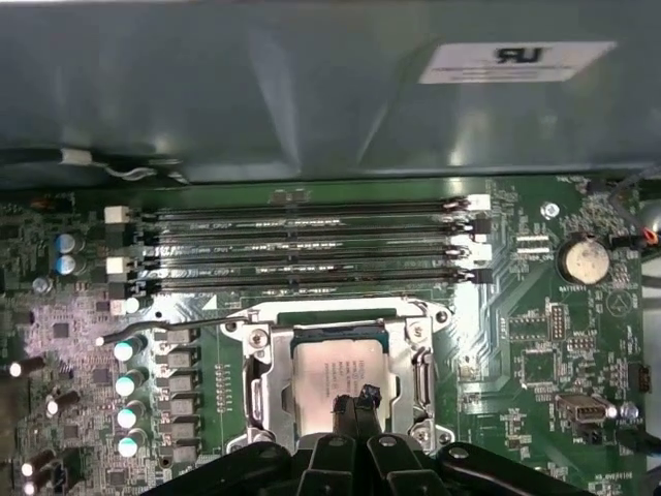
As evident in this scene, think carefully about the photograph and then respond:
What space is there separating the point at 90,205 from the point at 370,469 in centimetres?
15.9

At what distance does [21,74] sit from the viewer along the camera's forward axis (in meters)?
0.079

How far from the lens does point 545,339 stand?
0.620 feet

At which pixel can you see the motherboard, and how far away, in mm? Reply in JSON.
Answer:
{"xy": [537, 342], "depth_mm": 189}

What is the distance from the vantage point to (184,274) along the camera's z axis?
181mm

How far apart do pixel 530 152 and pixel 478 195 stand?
2.6 centimetres

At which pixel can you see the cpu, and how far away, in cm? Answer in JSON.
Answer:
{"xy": [328, 362], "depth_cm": 17.7}

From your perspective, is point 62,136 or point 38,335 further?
point 38,335

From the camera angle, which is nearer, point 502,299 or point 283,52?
point 283,52

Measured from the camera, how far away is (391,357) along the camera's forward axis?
0.179m

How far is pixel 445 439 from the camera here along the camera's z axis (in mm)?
186

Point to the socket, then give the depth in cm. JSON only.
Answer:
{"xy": [260, 385], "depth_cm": 16.9}

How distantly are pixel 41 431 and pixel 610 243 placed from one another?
0.273 meters

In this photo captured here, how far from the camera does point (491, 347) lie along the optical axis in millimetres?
188

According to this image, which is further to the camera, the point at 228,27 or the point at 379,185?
the point at 379,185

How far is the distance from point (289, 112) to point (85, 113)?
0.167ft

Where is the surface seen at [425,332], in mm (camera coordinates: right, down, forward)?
(42, 35, 181)

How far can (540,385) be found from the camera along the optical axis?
0.621 feet

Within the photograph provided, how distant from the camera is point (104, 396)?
181mm

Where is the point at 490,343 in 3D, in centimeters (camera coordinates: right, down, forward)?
(7.4, 4.1, 18.8)
